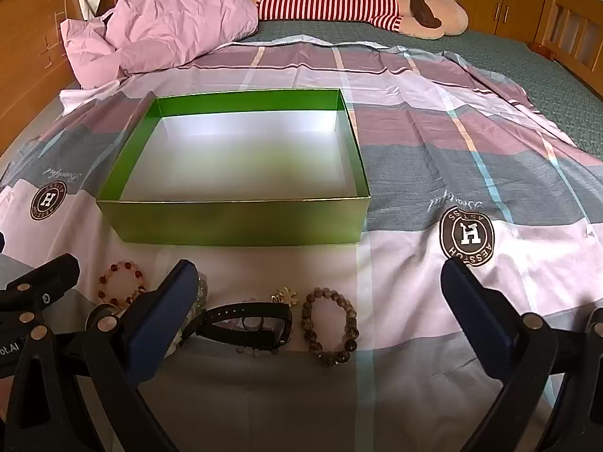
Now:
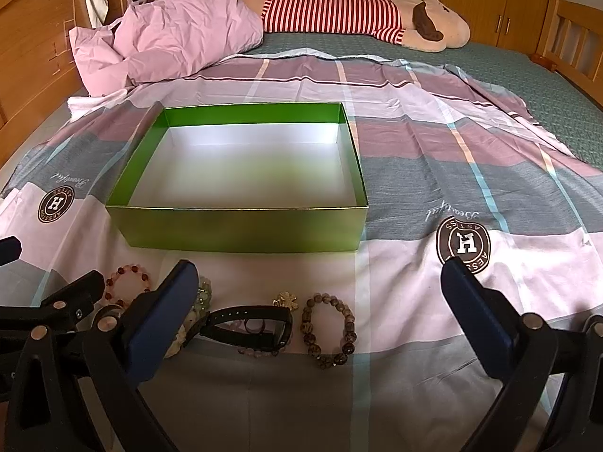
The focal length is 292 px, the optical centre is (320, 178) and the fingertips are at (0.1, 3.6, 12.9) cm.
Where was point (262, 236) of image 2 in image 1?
[259, 229]
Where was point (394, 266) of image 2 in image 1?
[397, 258]
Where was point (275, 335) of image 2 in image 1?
[275, 332]
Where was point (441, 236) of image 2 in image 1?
[444, 227]
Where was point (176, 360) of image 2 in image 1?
[174, 360]
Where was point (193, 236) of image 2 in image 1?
[189, 230]
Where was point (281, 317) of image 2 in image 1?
[280, 315]
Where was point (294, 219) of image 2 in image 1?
[293, 210]
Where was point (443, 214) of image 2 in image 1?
[446, 204]
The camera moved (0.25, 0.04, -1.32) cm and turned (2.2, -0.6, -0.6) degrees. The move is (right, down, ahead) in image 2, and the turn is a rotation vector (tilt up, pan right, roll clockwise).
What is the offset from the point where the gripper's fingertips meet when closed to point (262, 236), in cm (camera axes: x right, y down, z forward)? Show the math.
In image 1: (259, 229)
Lens distortion: small
Corrected for the turn = (259, 229) rotated by (-2.2, 0.6, 0.6) degrees = (261, 240)
Shift in y = 240 - 236 = 4 px, too small to triangulate
Depth by eye: about 28.3 cm
Right of the camera: about -5.8 cm
Down from the camera: about 5.8 cm
From the fingertips = (right, down, depth) - fingertips = (-5.8, 5.8, 28.3) - (0.1, 3.6, 12.9) = (-5.9, 2.2, 15.4) cm
Between the fingers? no
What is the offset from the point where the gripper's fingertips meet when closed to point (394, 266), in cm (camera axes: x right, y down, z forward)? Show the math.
In image 1: (397, 258)
Lens distortion: small
Corrected for the turn = (397, 258) rotated by (-2.2, 0.6, 0.6) degrees = (400, 271)
Shift in x = 400 - 394 = 6 px, too small to triangulate
Depth by eye: about 29.9 cm
Right of the camera: about 8.0 cm
Down from the camera: about 9.6 cm
From the fingertips = (right, down, depth) - fingertips = (8.0, 9.6, 29.9) - (0.1, 3.6, 12.9) = (7.9, 6.0, 17.0) cm
Between the fingers? no
